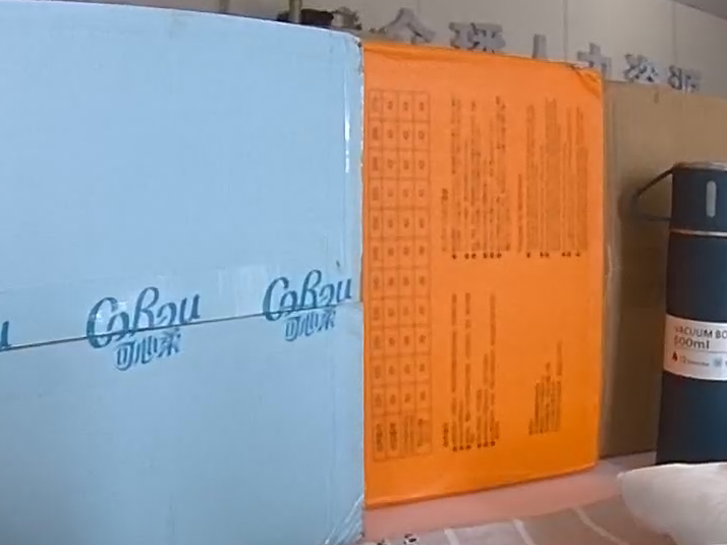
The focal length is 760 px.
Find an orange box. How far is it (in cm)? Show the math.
Position in the image: (482, 292)
Endpoints: (481, 488), (484, 54)
Apparent size = sqrt((484 - 481)^2 + (488 - 54)^2) = 434 px
Physical size ≈ 28.0 cm
Distance = focal length * physical size / apparent size = 760 * 28.0 / 434 = 49.0 cm
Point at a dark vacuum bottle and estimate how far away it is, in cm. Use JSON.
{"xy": [713, 252], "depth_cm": 46.8}
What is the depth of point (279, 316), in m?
0.350
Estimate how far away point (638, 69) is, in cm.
510.4
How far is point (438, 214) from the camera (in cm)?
45.4
